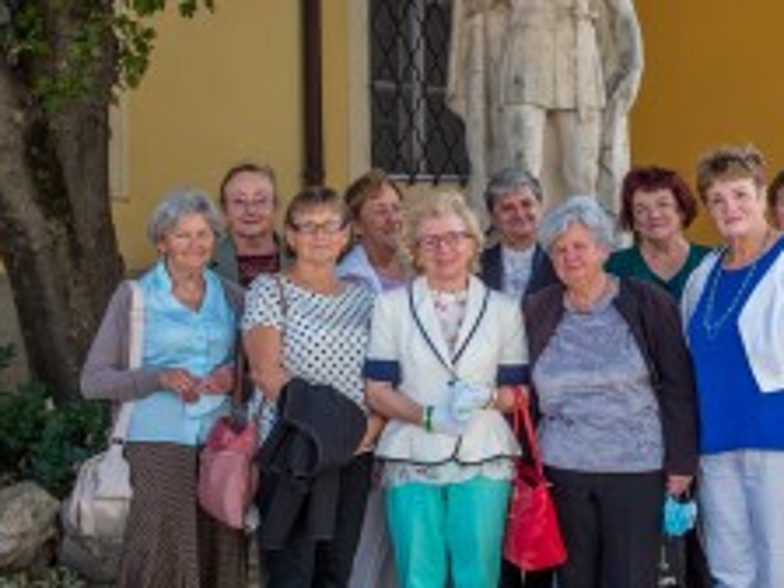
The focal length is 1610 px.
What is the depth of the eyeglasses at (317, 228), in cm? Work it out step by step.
Endpoints: (290, 228), (346, 226)
Physical span ≈ 15.3 cm
Span in the image = √((346 − 290)² + (228 − 226)²) = 56 px
Distance = focal length × physical span / span in the image = 1610 × 15.3 / 56 = 439.9 cm
